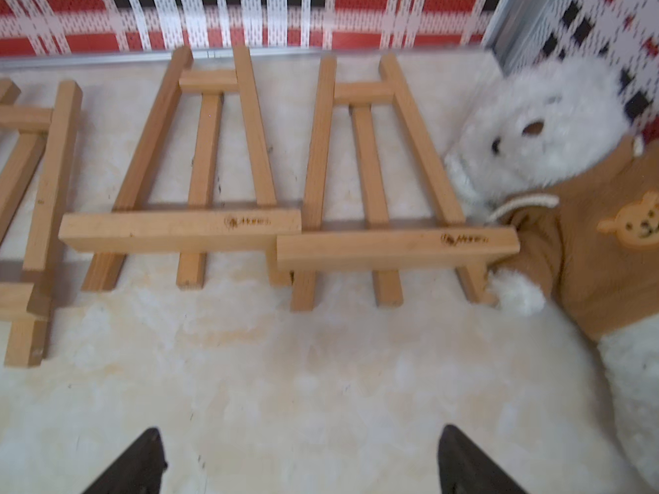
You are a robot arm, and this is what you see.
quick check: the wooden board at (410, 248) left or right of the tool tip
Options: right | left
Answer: right
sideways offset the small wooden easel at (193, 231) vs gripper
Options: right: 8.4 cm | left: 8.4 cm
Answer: left: 8.4 cm
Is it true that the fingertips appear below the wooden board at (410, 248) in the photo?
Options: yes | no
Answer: yes
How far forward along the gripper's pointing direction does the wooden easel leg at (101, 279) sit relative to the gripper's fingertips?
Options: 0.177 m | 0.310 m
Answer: 0.177 m
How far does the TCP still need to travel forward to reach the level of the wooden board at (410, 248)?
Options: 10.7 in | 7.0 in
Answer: 7.0 in
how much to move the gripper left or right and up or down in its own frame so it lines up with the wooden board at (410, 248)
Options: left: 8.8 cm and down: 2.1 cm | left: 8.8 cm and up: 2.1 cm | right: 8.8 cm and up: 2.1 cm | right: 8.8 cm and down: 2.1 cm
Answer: right: 8.8 cm and down: 2.1 cm
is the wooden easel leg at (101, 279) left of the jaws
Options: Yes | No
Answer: Yes
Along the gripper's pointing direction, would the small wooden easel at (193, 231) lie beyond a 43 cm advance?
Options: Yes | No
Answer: No
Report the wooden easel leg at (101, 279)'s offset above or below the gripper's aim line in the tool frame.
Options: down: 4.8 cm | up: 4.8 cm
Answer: down: 4.8 cm
